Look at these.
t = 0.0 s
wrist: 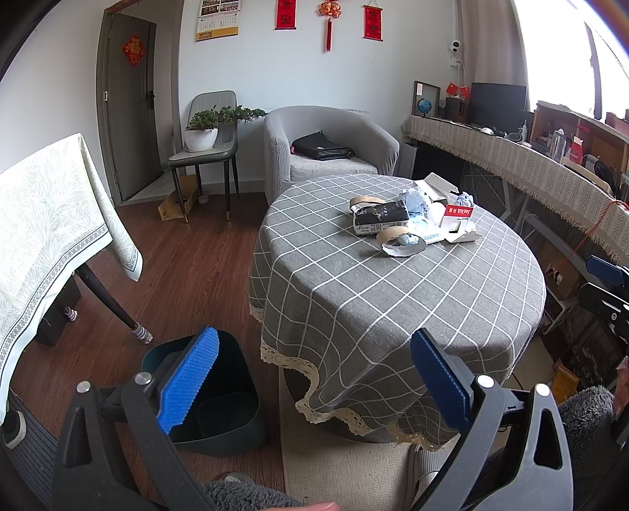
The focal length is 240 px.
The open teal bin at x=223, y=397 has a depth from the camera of 57.2cm.
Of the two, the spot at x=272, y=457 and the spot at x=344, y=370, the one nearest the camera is the spot at x=344, y=370.
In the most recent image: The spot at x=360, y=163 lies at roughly 124.3cm from the camera.
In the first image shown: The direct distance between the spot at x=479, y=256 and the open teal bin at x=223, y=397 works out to 68.7cm.
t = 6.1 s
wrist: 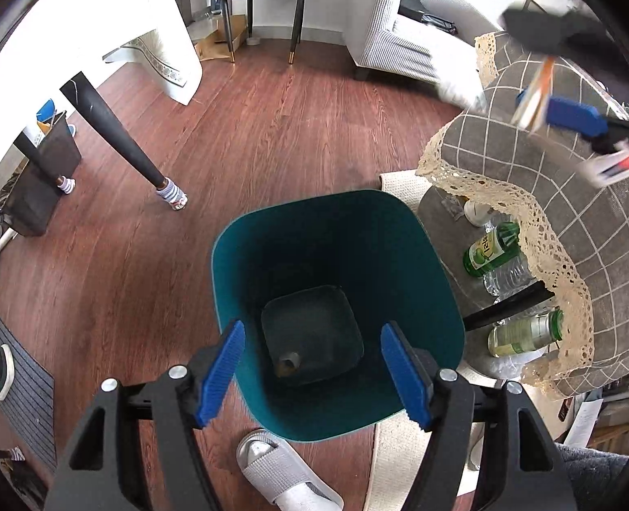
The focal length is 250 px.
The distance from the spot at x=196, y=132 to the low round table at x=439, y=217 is 72.9cm.
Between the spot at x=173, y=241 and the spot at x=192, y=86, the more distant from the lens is the spot at x=173, y=241.
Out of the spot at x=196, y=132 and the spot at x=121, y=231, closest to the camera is the spot at x=121, y=231.
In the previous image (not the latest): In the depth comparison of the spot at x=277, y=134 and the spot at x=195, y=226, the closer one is the spot at x=277, y=134.
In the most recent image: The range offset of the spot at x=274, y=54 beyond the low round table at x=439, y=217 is 50.9cm.
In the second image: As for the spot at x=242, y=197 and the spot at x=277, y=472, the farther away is the spot at x=242, y=197.
